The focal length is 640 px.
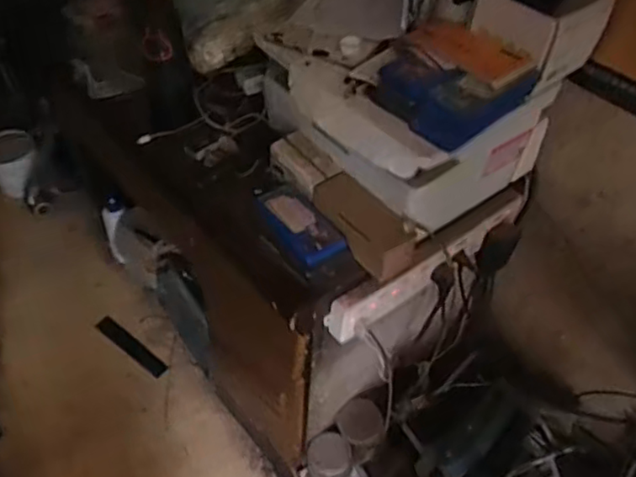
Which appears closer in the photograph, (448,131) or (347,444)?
(448,131)

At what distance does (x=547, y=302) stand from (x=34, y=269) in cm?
129.6

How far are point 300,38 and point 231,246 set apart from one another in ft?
1.01

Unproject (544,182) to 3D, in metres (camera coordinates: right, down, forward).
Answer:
(0.354, -0.086, 1.050)

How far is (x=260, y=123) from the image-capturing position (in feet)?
3.39

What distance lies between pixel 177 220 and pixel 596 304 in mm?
707

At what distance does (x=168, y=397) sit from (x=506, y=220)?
34.63 inches

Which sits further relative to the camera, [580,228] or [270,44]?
[580,228]

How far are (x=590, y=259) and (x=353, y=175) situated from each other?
414 mm

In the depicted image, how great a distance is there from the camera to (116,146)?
1133 millimetres

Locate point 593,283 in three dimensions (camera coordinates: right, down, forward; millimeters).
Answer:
(431, 72, 1047)

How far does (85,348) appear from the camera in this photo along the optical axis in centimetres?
155.5

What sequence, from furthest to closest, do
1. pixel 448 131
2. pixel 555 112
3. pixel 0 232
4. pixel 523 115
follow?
1. pixel 0 232
2. pixel 555 112
3. pixel 523 115
4. pixel 448 131

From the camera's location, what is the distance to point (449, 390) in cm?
117.1

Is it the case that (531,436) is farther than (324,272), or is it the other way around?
(531,436)

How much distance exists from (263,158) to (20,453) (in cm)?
92.1

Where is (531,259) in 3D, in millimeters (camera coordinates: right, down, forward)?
(365, 38, 1140)

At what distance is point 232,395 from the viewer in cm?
138.3

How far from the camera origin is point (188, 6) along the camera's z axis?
1.12m

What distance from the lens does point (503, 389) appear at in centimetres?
117.1

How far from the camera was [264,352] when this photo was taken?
3.479 ft

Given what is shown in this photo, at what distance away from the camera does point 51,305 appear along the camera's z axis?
162.7cm

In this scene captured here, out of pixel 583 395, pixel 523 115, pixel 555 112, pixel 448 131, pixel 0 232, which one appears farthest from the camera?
pixel 0 232
